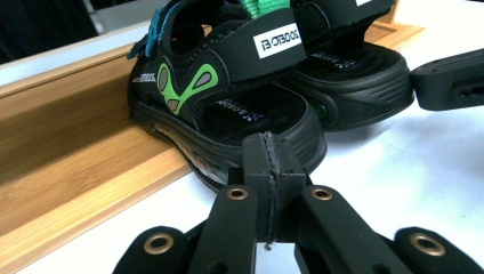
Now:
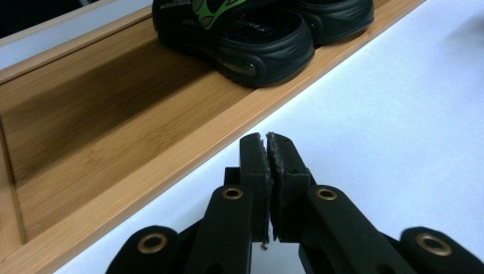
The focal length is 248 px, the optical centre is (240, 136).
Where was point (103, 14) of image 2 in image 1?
[87, 49]
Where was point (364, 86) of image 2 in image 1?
hidden
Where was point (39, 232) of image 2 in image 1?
out of view
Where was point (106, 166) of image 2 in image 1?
[17, 207]
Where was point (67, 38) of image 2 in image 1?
[45, 70]
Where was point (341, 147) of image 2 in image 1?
hidden
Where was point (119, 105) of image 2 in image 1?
[59, 141]
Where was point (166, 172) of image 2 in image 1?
[72, 221]
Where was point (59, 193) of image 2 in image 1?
out of view
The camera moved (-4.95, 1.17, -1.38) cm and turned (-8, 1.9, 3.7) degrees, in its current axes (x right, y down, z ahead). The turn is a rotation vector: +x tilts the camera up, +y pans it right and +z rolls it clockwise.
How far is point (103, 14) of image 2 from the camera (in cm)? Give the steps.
In image 1: (87, 49)
Lens distortion: small
With the camera's turn undone = (87, 49) rotated by (8, -1.9, -3.7) degrees = (59, 17)
Disparity in x = 59 - 103 = -44 px
Pixels from centre = 59 - 240 = -181 px
Depth = (focal length × move right - pixels from centre × move ahead) / disparity = (248 × (-4.95) - (-181) × (-1.38)) / (-44) = (-1227.6 - 249.78) / (-44) = -1477.38 / (-44) = 33.6 cm
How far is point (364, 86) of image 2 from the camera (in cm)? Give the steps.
In image 1: hidden, so can't triangulate
Depth ≈ 19.2 cm
